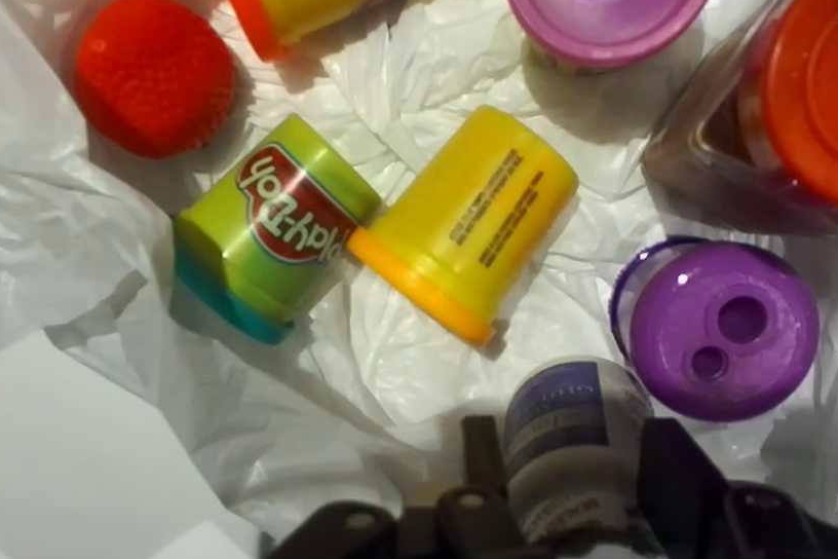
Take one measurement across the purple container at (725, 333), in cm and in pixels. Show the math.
Actual size ≈ 4.4 cm
Opposite edges: (702, 419), (723, 242)
Size in the image = √((723 − 702)² + (419 − 242)²) = 178 px
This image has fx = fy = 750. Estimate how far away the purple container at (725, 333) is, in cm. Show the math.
Depth = focal length × actual size ÷ size in the image = 750 × 4.4 ÷ 178 = 18.5 cm
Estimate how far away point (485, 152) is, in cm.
20.5
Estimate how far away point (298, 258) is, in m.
0.21
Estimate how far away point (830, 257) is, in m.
0.22
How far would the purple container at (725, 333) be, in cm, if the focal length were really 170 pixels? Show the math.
Depth = focal length × actual size ÷ size in the image = 170 × 4.4 ÷ 178 = 4.2 cm
